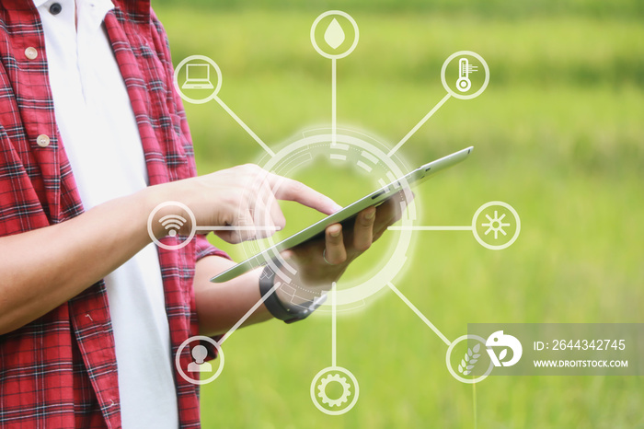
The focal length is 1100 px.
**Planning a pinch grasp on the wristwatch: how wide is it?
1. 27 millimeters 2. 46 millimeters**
2.

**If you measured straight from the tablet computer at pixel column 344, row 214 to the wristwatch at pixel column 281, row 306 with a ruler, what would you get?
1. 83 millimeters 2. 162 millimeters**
2.

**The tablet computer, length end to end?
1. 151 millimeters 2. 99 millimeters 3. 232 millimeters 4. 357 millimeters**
3.

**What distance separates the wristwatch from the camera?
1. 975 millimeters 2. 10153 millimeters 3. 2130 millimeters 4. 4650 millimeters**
1.

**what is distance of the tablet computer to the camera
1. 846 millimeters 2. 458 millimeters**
1.

